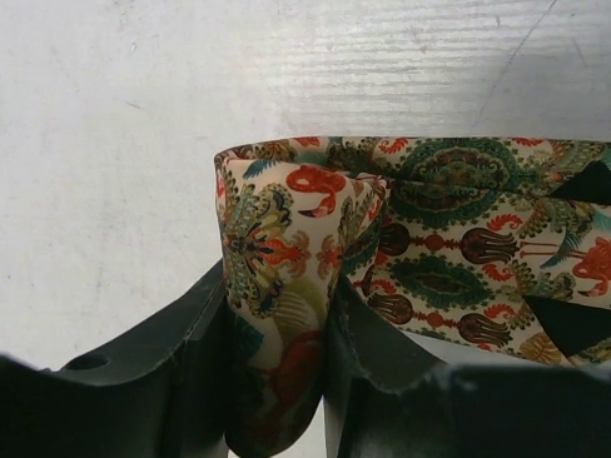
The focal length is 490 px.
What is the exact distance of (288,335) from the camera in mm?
108

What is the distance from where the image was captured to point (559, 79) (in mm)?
155

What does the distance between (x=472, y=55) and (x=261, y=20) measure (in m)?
0.079

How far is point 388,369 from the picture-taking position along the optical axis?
0.239 feet

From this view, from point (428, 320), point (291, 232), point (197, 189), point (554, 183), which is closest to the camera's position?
point (291, 232)

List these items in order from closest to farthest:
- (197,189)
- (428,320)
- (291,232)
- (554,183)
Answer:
(291,232)
(554,183)
(428,320)
(197,189)

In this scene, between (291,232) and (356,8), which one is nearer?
(291,232)

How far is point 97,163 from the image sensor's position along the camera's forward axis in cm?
23.1

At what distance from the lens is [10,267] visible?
27.2 cm

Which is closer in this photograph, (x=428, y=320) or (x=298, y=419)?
(x=298, y=419)

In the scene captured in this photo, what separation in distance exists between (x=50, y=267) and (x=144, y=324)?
0.196 metres

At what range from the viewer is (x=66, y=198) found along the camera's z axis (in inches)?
9.57

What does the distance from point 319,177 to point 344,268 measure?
4.1cm

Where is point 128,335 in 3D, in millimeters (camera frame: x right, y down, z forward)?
(-32, 19, 89)

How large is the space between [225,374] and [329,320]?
2.7cm

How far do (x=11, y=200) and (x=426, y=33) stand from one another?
0.224 metres

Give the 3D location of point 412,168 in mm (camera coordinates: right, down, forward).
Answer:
(37, -21, 169)

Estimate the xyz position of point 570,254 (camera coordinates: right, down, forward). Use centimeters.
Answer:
(8.4, 0.8, 15.7)

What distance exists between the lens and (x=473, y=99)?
16.6 cm

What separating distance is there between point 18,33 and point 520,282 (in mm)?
244

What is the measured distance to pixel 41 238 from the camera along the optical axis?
0.842 ft

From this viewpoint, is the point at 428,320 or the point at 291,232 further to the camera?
the point at 428,320

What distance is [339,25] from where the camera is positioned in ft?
0.574
